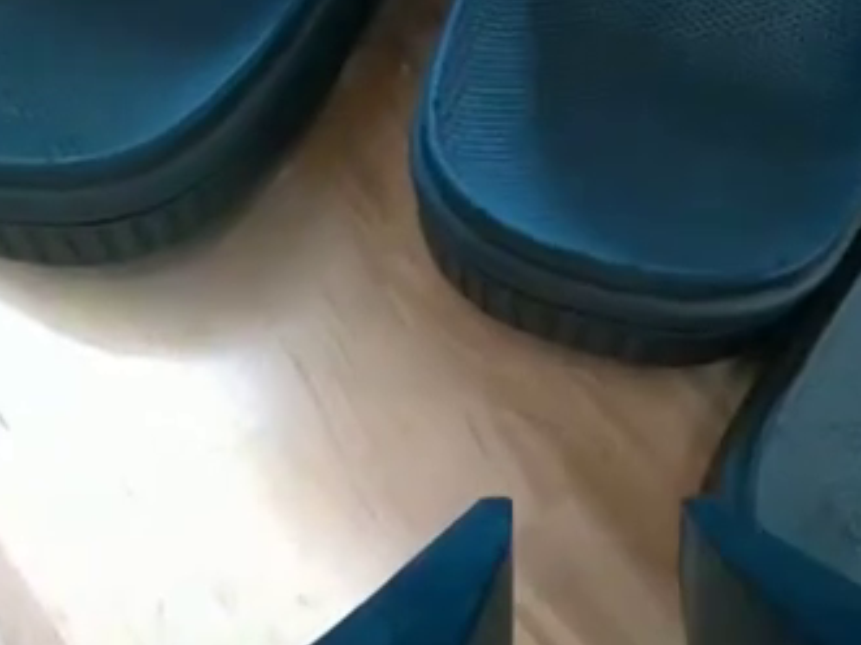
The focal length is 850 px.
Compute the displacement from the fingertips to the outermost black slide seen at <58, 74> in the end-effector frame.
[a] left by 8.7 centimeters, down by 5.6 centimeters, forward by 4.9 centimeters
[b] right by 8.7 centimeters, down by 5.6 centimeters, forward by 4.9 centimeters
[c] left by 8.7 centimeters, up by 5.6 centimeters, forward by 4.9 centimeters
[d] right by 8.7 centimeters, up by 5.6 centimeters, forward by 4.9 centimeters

c

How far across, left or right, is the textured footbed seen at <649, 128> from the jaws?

right by 0.9 centimeters

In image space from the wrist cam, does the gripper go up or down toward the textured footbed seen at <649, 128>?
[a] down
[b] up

b

